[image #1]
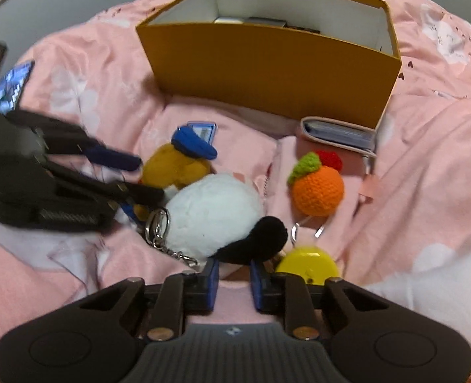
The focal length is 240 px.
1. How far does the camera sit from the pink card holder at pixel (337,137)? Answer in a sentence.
I'd say 20.0 centimeters.
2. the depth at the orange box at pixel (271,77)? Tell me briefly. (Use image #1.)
About 24.6 centimeters from the camera.
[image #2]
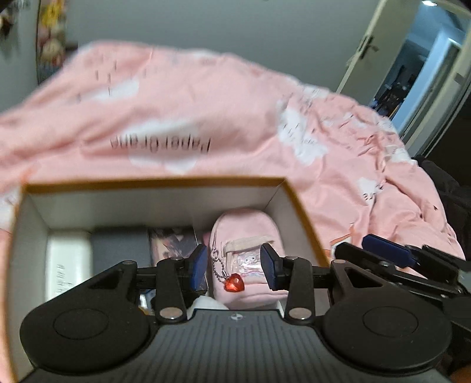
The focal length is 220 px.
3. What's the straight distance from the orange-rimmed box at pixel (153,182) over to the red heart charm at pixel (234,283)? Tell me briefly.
approx 13.2 centimeters
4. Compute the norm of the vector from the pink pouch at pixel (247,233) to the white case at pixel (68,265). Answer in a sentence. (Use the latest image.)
That's roughly 22.2 centimeters.
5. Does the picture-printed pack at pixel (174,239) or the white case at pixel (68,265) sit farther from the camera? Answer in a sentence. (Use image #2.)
The picture-printed pack lies farther out.
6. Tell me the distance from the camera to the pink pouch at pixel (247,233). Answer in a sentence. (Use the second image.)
It's 26.3 centimeters away.
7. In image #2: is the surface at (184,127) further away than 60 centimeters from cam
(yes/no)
No
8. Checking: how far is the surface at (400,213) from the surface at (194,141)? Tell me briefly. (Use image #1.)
Straight line: 18.9 centimeters.
